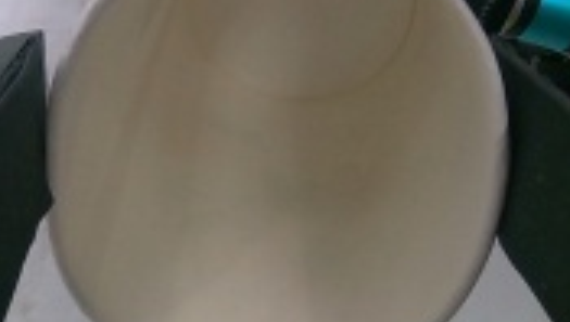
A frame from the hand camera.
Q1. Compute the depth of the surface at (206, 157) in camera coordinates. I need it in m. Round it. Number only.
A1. 0.11

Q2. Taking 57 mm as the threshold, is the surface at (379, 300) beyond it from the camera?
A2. Yes.

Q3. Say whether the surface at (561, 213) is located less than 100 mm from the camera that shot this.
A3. Yes.

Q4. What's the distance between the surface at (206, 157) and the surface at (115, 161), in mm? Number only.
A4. 19

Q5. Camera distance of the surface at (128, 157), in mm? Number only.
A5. 102

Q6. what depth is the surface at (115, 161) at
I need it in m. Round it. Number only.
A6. 0.10

